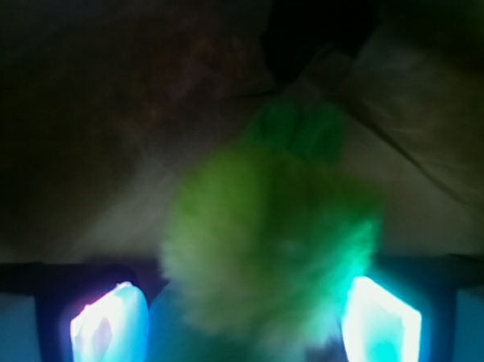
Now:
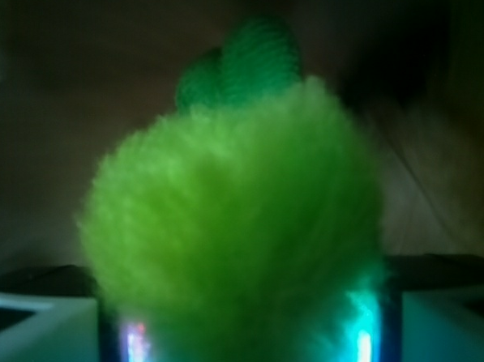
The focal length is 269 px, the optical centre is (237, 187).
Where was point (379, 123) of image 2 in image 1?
[328, 80]
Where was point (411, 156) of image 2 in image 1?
[384, 113]
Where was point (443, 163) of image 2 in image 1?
[429, 110]
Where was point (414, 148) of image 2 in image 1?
[386, 101]
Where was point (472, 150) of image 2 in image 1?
[465, 81]
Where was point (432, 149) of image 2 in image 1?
[411, 95]
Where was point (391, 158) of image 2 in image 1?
[357, 123]
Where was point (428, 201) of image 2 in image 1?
[419, 166]
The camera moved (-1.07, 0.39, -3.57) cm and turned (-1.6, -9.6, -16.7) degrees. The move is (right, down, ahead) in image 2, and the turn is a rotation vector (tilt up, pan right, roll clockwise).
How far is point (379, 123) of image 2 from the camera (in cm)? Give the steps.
Match in image 1: (328, 80)
Lens distortion: small
Without the rotation = (328, 80) rotated by (1.6, 9.6, 16.7) degrees = (414, 102)
Parallax in x = 414 - 379 = 35 px
Pixels from centre = 414 - 237 = 177 px
Depth = (focal length * move right - pixels from centre * move ahead) / parallax = (269 * (-1.07) - 177 * (-3.57)) / 35 = (-287.83 - (-631.89)) / 35 = 344.06 / 35 = 9.8 cm
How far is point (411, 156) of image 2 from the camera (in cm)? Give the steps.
Match in image 1: (384, 113)
Lens distortion: too large to triangulate
Estimated depth ~ 9.7 cm
